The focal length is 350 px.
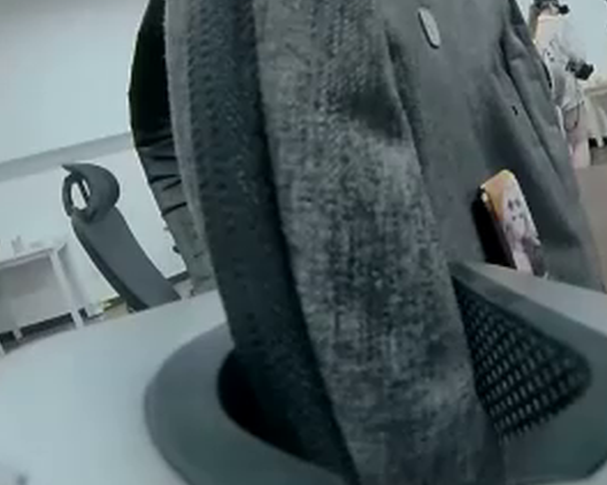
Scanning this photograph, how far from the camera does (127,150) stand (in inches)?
120.39

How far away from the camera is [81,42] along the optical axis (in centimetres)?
259.1

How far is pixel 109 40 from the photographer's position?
8.807ft

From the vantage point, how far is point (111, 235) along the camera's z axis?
104.9cm

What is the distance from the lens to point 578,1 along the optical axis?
2.027 metres

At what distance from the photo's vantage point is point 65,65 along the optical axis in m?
2.594

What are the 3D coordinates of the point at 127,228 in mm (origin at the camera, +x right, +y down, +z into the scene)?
(-634, -18, 1282)

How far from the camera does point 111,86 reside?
2.812 meters

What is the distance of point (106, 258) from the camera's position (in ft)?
2.931

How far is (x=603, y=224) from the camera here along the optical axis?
442 mm

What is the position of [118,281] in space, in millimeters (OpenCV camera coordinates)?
(-460, 119, 904)
